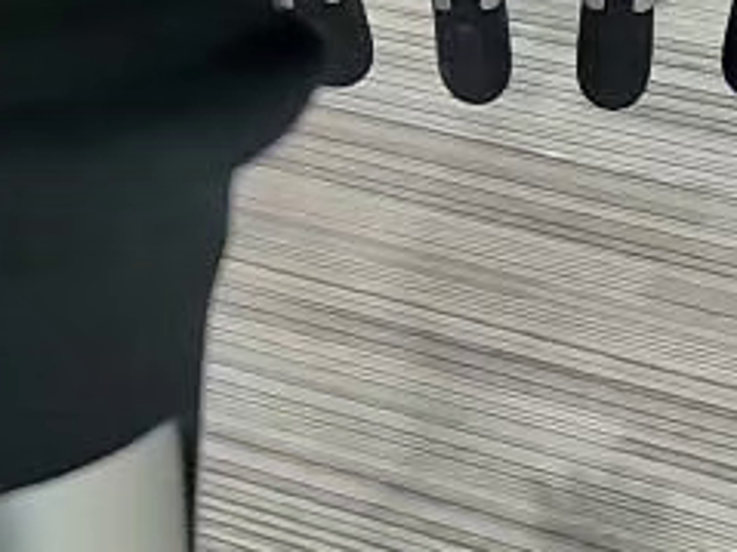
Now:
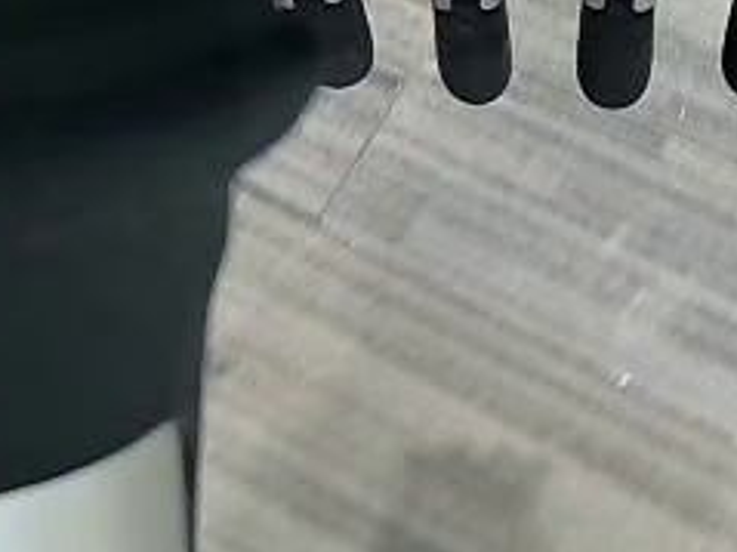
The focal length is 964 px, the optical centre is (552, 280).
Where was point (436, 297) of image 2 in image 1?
[375, 126]
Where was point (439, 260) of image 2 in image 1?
[370, 94]
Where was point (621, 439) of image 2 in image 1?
[561, 204]
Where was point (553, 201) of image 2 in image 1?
hidden
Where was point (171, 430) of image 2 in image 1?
on the gripper
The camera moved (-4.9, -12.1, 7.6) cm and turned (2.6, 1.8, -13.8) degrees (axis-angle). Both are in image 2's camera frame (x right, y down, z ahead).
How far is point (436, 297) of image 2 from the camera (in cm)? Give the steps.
Match in image 1: (375, 126)
Lens distortion: small
Without the rotation = (375, 126) rotated by (-2.6, -1.8, 13.8) degrees = (382, 128)
Parallax in y = 128 − 297 = -169 px
Pixels from centre = 128 − 280 = -152 px
Depth = (focal length × move down − pixels from centre × move ahead) ÷ parallax = (964 × (-12.1) − (-152) × 7.6) ÷ (-169) = (-11664.4 − (-1155.2)) ÷ (-169) = -10509.2 ÷ (-169) = 62.2 cm
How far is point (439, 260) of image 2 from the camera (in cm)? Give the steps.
Match in image 1: (370, 94)
Lens distortion: small
Without the rotation = (370, 94) rotated by (-2.6, -1.8, 13.8) degrees = (385, 96)
Parallax in y = 96 − 260 = -164 px
Pixels from centre = 96 − 280 = -184 px
Depth = (focal length × move down − pixels from centre × move ahead) ÷ parallax = (964 × (-12.1) − (-184) × 7.6) ÷ (-164) = (-11664.4 − (-1398.4)) ÷ (-164) = -10266 ÷ (-164) = 62.6 cm
